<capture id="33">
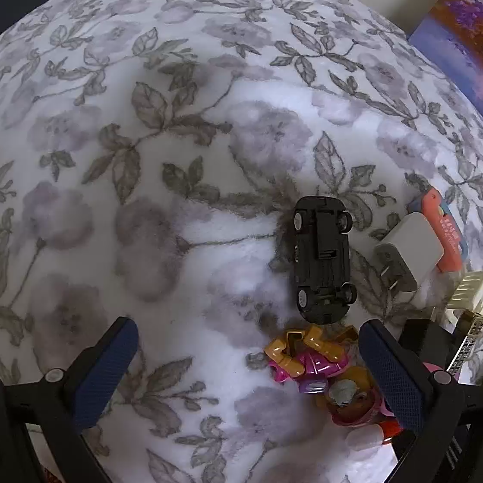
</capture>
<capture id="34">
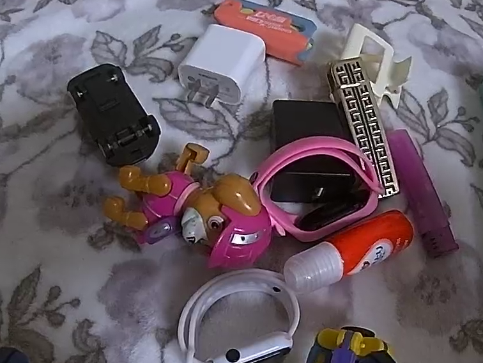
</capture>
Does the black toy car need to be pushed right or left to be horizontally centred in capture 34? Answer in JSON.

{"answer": "right"}

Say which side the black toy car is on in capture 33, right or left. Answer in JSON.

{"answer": "right"}

